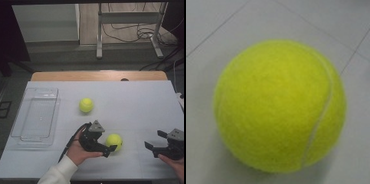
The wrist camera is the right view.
Of point 358,91 and point 269,101, the camera is farther from point 358,91.
Of point 198,3 and the ball at 279,106, the camera is farther from point 198,3.
Of point 252,29 and point 343,105, the camera is farther from point 252,29.
In camera coordinates, point 242,93 has a depth of 11.9 cm.
A string stretched from point 343,105 to the ball at 279,106 would measure 3.5 cm.
